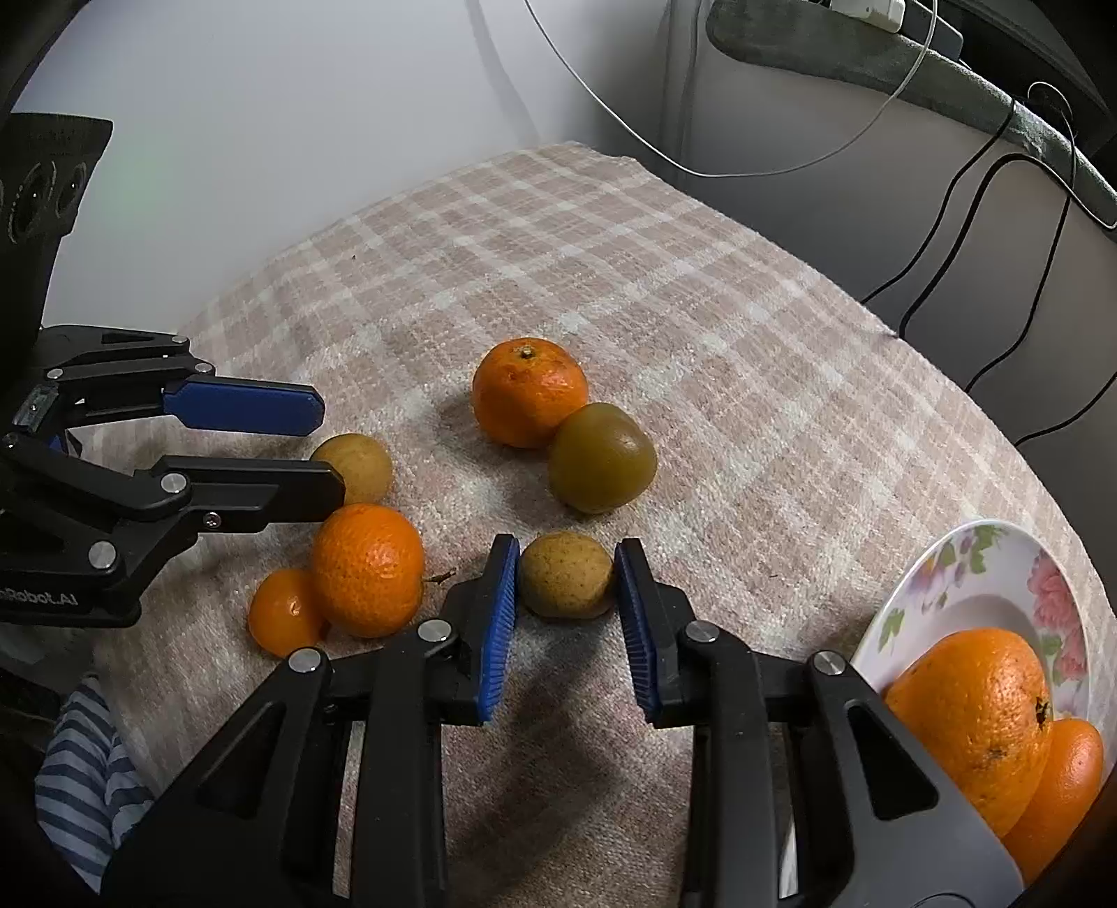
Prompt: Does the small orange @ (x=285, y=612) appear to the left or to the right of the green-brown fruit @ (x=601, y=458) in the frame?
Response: left

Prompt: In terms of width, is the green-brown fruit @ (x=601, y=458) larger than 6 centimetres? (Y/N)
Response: N.

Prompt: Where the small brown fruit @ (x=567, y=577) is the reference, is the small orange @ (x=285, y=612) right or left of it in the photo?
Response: left

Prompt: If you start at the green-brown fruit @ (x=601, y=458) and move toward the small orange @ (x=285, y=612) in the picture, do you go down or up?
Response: down

